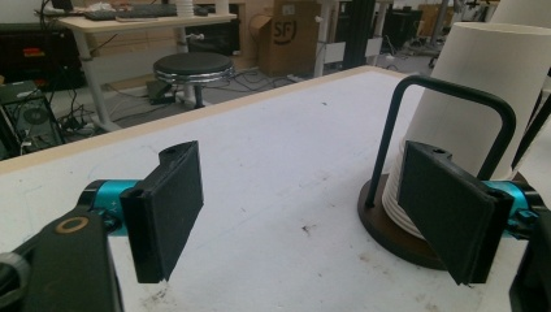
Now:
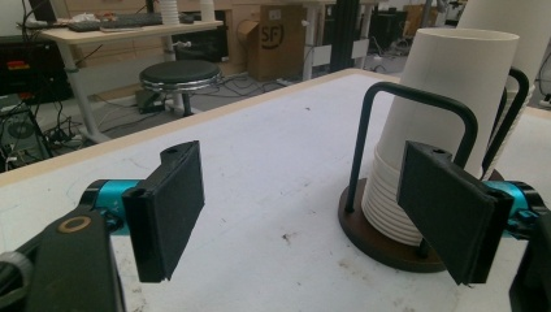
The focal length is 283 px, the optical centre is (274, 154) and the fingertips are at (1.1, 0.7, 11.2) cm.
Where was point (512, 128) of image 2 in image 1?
[543, 128]
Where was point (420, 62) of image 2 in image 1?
[455, 55]
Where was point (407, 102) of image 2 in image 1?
[440, 96]
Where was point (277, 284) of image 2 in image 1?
[298, 274]
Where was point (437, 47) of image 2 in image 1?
[475, 40]
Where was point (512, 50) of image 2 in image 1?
out of view
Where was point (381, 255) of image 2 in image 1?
[402, 251]
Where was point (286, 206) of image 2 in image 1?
[305, 198]
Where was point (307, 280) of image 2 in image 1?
[328, 271]
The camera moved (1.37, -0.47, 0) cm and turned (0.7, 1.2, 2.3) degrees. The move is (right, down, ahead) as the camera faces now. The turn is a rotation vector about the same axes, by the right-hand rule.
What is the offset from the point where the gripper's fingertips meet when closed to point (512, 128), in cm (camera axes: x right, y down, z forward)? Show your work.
Same point in image 1: (543, 128)
Lens distortion: small
Corrected for the turn = (543, 128) rotated by (-0.7, -1.2, -2.3) degrees = (530, 122)
Parallax in x = 530 - 512 = 18 px
Pixels from centre = 530 - 274 = 256 px
Depth = (focal length * move right - pixels from centre * move ahead) / parallax = (283 * 1.37 - 256 * 0) / 18 = (387.71 - 0) / 18 = 387.71 / 18 = 21.5 cm
Right of the camera: about 18.4 cm
Down from the camera: about -2.1 cm
From the fingertips = (right, down, depth) - fingertips = (18.4, -2.1, 21.5) - (1.1, 0.7, 11.2) = (17.3, -2.8, 10.3) cm
Would the fingertips close on that exact spot? no
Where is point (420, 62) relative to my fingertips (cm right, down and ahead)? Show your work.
Same point in image 1: (455, 55)
Lens distortion: small
Corrected for the turn = (455, 55) rotated by (-0.7, -1.2, -2.3) degrees = (442, 53)
Parallax in x = 442 - 420 = 22 px
Pixels from centre = 442 - 274 = 168 px
Depth = (focal length * move right - pixels from centre * move ahead) / parallax = (283 * 1.37 - 168 * 0) / 22 = (387.71 - 0) / 22 = 387.71 / 22 = 17.6 cm
Right of the camera = (x - centre x) * depth / focal length = (420 - 274) * 17.6 / 283 = 9.1 cm
Down from the camera = (y - centre y) * depth / focal length = (62 - 154) * 17.6 / 283 = -5.7 cm
From the fingertips = (right, down, depth) - fingertips = (9.1, -5.7, 17.6) - (1.1, 0.7, 11.2) = (8.0, -6.4, 6.4) cm
Would the fingertips close on that exact spot? no
